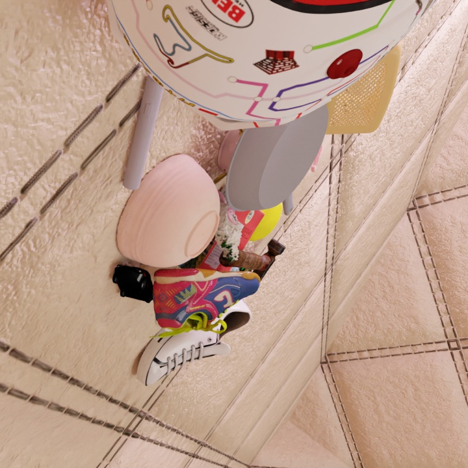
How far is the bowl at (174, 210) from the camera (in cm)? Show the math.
Endpoints: (168, 156), (168, 268)
Physical span ≈ 14.0 cm
Apparent span = 268 - 156 = 112 px
Focal length ≈ 600 px
Distance from the camera = focal length × physical span / apparent span = 600 × 14.0 / 112 = 75.0 cm
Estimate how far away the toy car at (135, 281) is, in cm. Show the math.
Endpoints: (113, 282), (152, 282)
Physical span ≈ 5.2 cm
Apparent span = 152 - 113 = 39 px
Distance from the camera = focal length × physical span / apparent span = 600 × 5.2 / 39 = 80.0 cm
